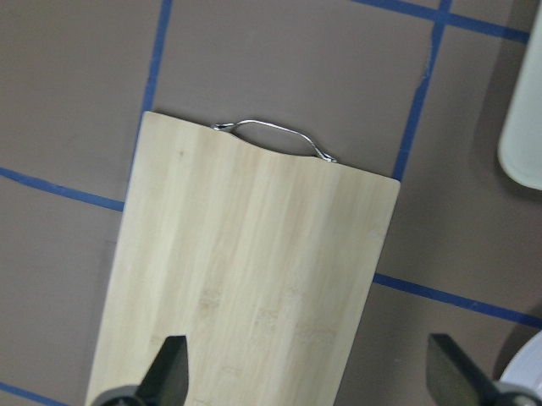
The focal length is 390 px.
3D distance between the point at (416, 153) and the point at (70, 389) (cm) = 42.9
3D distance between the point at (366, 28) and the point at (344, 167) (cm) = 12.3
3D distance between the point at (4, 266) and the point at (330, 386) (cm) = 35.6
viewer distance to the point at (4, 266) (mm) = 411
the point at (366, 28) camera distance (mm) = 346
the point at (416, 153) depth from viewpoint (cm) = 35.4
